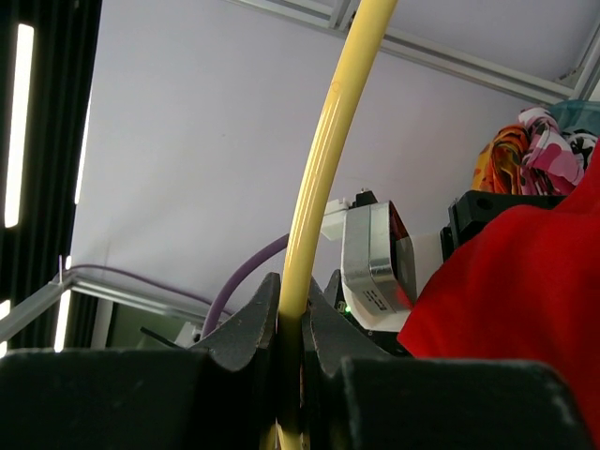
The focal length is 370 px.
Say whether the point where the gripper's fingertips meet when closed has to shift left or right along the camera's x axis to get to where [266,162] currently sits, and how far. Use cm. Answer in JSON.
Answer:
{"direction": "left", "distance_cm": 6.7}

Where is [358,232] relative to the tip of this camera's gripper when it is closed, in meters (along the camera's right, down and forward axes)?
(0.030, -0.018, 0.018)

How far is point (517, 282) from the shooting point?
0.499 feet

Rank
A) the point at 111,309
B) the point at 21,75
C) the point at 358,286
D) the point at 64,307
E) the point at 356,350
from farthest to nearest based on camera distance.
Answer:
the point at 111,309 > the point at 64,307 > the point at 21,75 > the point at 358,286 > the point at 356,350

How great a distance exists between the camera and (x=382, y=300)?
16.7cm

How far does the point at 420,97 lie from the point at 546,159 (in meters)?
0.342

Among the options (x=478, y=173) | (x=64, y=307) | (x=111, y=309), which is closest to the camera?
(x=478, y=173)

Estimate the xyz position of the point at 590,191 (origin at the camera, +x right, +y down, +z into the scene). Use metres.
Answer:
(0.129, -0.016, 0.161)

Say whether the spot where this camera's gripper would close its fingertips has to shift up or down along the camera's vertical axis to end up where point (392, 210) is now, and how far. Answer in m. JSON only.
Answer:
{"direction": "up", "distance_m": 0.029}

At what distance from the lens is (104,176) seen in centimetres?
79.8

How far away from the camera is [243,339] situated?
0.263ft

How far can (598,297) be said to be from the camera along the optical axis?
0.133 m

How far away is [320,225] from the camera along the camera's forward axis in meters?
0.091

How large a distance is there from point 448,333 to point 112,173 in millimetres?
807

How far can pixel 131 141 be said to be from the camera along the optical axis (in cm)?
77.1

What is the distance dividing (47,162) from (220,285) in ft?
6.854

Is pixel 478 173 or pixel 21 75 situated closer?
pixel 478 173

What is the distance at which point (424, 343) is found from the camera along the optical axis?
177 millimetres

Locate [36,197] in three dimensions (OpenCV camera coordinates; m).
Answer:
(-1.676, -0.196, 2.307)

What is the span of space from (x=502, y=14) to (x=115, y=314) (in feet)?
12.656

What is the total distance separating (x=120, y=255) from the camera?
2.823ft

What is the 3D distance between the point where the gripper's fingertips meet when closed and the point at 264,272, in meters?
0.729

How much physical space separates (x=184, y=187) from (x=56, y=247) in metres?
2.398

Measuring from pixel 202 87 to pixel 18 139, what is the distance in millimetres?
1884

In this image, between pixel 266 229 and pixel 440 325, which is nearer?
pixel 440 325

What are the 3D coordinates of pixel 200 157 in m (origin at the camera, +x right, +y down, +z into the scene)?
(-0.212, -0.151, 0.780)

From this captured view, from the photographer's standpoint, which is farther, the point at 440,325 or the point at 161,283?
the point at 161,283
